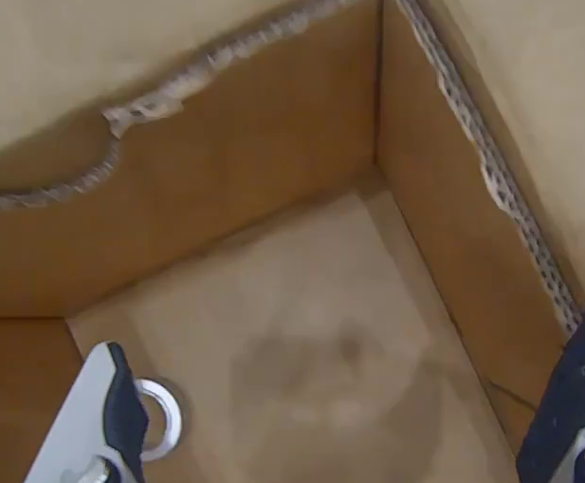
Question: How far does the camera sit from pixel (x=220, y=59)? Report lengths in inches. Reply in plain English.
Answer: Approximately 5.6 inches.

Question: For this image, determine the depth of pixel (x=233, y=298). Report lengths in inches. Reply in plain English.
Answer: Maybe 10.8 inches.

Question: Depth to pixel (x=246, y=7), please. Report lengths in inches. Reply in plain English.
Answer: Looks like 5.3 inches.

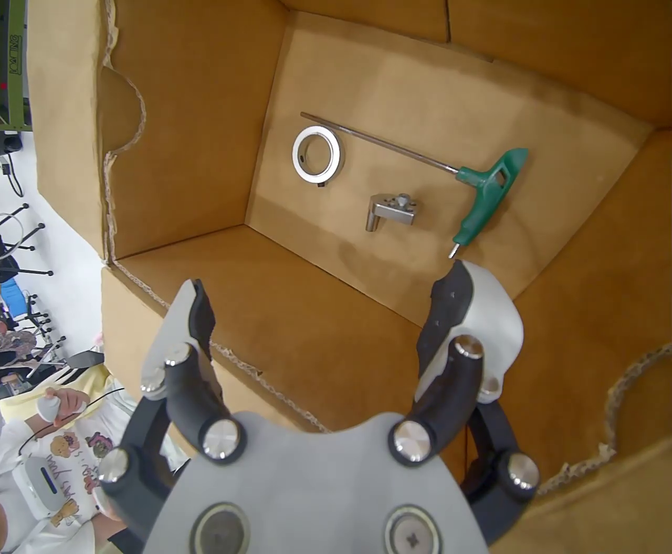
Question: How far does the camera sit from pixel (x=552, y=199)? Report lengths in inches. Reply in plain English.
Answer: Approximately 6.9 inches.

Question: For this image, determine the depth of pixel (x=191, y=361). Report lengths in inches. Reply in plain English.
Answer: Maybe 3.0 inches.

Question: Depth to pixel (x=553, y=470), please. Report lengths in inches. Reply in plain English.
Answer: Looks like 3.7 inches.

